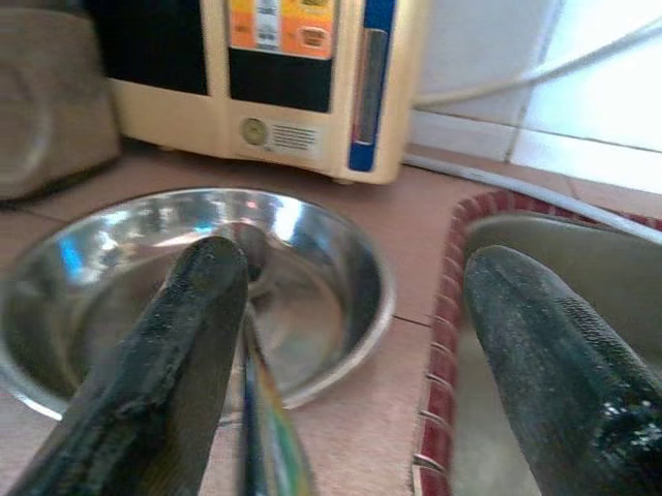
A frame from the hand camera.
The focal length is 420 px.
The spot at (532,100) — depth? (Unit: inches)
15.3
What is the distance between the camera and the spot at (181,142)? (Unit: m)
0.316
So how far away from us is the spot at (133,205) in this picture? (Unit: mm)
219
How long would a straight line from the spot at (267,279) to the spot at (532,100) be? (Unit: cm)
32.0
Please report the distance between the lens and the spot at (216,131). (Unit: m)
0.302
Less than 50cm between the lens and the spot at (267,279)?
Yes
